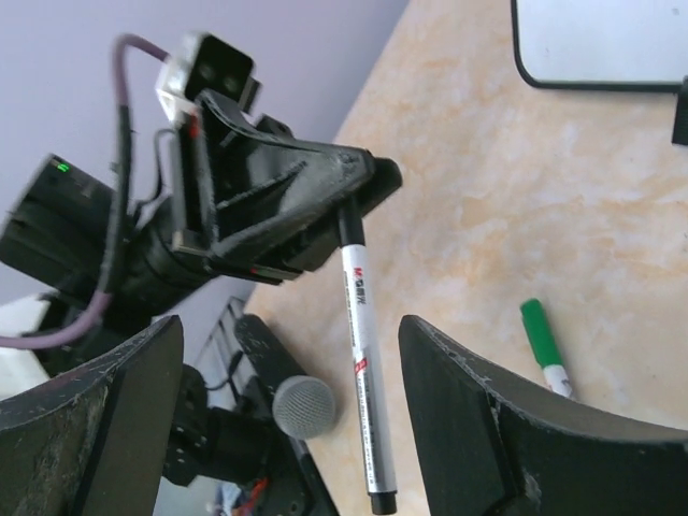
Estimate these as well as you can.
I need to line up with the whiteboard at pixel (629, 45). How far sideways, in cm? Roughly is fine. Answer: 18 cm to the right.
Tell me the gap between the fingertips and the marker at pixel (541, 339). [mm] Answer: Approx. 168 mm.
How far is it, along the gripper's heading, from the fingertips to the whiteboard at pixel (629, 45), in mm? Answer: Approx. 163 mm.
